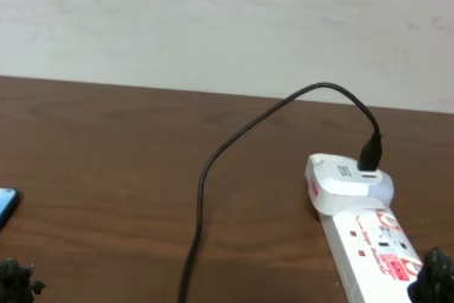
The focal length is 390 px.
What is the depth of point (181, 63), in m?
0.58
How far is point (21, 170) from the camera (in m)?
0.40
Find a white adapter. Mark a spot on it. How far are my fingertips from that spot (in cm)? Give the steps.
Where the fingertips would meet: pixel (213, 296), depth ~ 9.5 cm
White adapter: pixel (350, 192), depth ~ 34.3 cm
Ahead = object depth - fingertip depth = 34.3 - 9.5 = 24.8 cm
Right of the fingertips ~ 12.0 cm
Down from the fingertips ~ 0.0 cm
Total distance = sqrt(ahead**2 + right**2 + down**2) = sqrt(24.8**2 + 12.0**2 + 0.0**2) = 27.6 cm
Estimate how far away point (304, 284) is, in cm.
30.3
